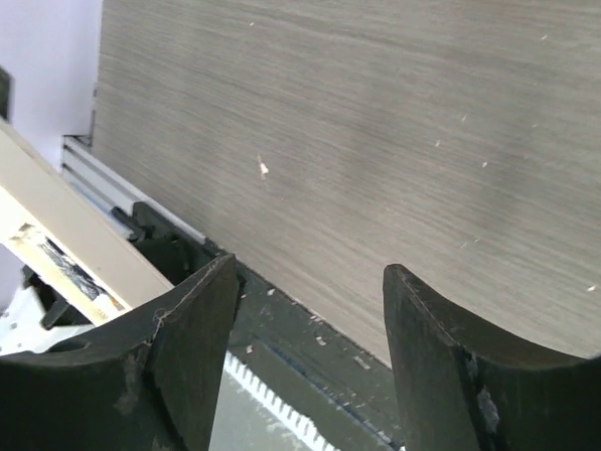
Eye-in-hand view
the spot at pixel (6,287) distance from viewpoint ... 691 mm
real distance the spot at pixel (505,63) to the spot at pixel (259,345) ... 325 mm
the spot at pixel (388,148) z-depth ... 315 mm
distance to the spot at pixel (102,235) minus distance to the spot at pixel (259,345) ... -266 mm
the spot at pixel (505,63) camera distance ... 255 mm
